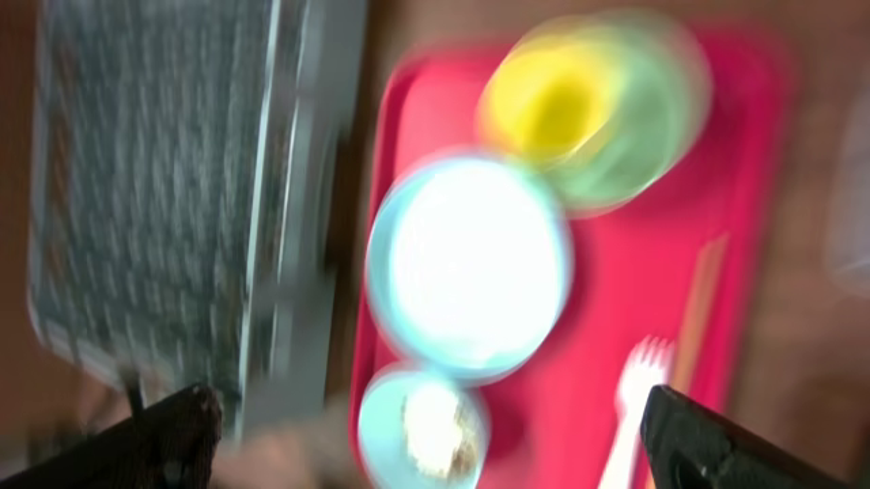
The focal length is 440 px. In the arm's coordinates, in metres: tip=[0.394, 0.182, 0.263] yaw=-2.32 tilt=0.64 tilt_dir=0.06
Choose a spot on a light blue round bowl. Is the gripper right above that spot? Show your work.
Light blue round bowl: at (445, 357)
Going straight down, the gripper lands at: (603, 290)
Gap right in the picture ≈ -0.131 m
Gap up in the picture ≈ -0.066 m
Picture right, in the arm's axes = (cos(yaw), sin(yaw)) = (cos(-2.32), sin(-2.32)) = (-0.681, -0.732)
Picture up, in the arm's axes = (-sin(yaw), cos(yaw)) = (0.732, -0.681)
Move = gap right × picture right + gap up × picture up = -0.131 × (-0.681, -0.732) + (-0.066) × (0.732, -0.681) = (0.041, 0.141) m
Goal = tip + move = (0.394, 0.182) + (0.041, 0.141) = (0.435, 0.323) m
Distance to move = √(0.041² + 0.141²) = 0.147 m
Lined up (within 0.02 m)? 0.147 ≥ 0.02, so no
